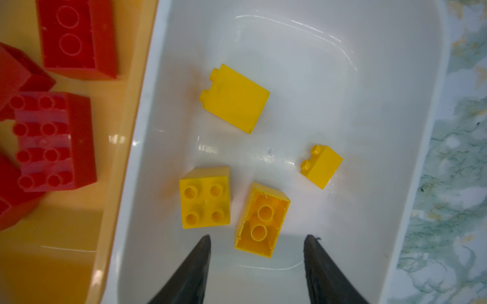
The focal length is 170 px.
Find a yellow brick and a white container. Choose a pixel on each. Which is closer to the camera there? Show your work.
Yellow brick: pixel (236, 98), depth ≈ 11.8 cm
White container: pixel (347, 61), depth ≈ 15.7 cm
Comparison: 11.8 < 15.7
Answer: yellow brick
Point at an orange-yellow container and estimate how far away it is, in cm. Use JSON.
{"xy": [56, 248], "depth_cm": 13.8}
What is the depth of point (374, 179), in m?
0.131
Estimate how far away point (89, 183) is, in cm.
13.2
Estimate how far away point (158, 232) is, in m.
0.121
